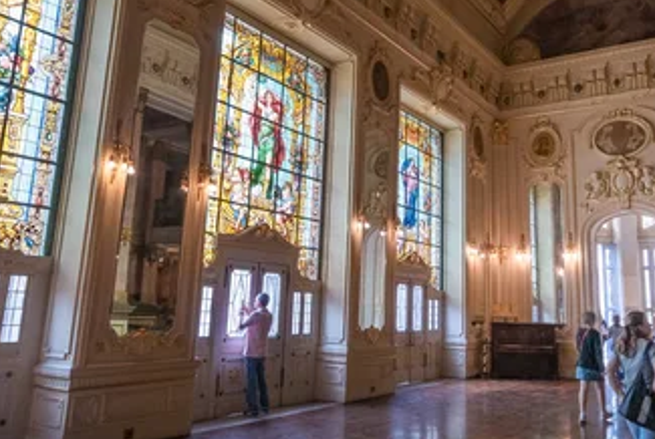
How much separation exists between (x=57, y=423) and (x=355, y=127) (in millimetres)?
6195

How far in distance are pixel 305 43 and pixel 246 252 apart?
365cm

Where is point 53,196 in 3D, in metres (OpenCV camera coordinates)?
(-2.82, -0.26, 6.98)

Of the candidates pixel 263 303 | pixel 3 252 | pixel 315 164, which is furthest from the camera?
pixel 315 164

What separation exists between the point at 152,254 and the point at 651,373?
5.21 metres

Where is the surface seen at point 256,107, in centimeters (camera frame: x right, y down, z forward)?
(-102, -168, 955)

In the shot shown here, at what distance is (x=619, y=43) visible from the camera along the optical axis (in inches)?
566

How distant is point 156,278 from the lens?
738 cm

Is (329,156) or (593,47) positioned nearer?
(329,156)

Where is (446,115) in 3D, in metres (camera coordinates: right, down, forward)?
(2.62, -2.29, 13.72)

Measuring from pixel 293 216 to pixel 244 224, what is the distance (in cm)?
114

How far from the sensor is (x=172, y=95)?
767 cm

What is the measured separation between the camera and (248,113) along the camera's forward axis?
9399 millimetres

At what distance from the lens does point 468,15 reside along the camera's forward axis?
47.5 ft

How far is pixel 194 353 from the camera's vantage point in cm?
790

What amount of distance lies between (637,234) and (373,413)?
43.0 feet

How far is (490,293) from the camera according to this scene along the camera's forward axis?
14.7 metres

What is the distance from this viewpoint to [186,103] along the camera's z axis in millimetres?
7834

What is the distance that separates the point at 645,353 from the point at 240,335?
580 cm

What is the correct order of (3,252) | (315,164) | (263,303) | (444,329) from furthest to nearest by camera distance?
(444,329) > (315,164) > (263,303) > (3,252)

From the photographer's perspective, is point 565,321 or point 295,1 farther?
point 565,321

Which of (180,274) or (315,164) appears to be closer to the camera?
(180,274)

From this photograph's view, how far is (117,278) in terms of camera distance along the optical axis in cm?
700
